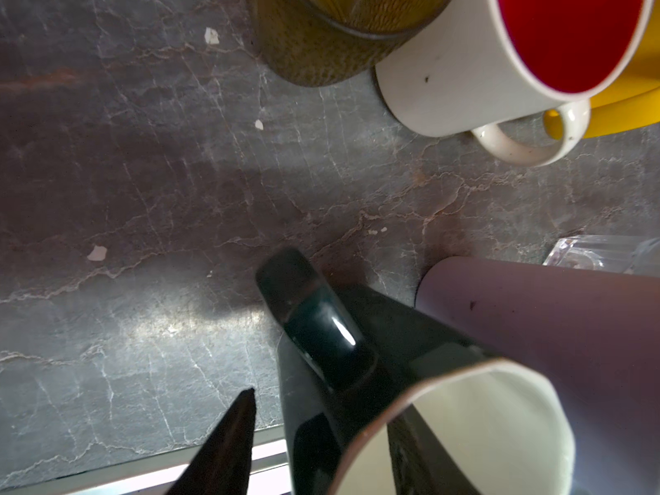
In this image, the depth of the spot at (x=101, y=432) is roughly 0.147 metres.
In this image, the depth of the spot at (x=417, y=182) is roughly 0.186 metres.
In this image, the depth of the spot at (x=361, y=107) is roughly 0.166 metres.
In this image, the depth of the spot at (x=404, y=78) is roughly 0.140 metres.
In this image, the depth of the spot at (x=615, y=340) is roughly 0.093 metres.
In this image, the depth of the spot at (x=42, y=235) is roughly 0.127 metres.
